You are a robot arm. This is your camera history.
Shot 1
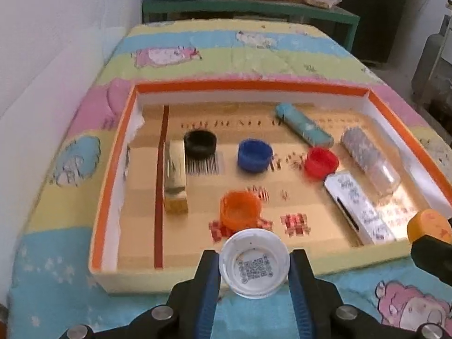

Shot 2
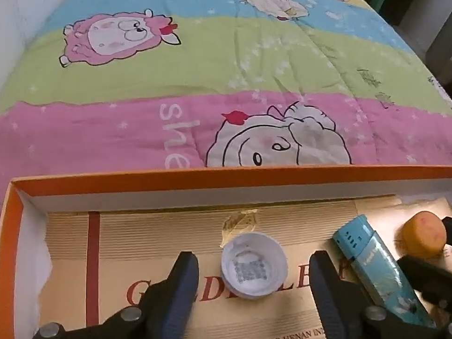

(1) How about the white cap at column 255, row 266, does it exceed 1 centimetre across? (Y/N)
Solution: Y
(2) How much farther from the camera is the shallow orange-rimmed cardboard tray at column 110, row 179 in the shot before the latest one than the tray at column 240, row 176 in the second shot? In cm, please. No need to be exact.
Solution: 6
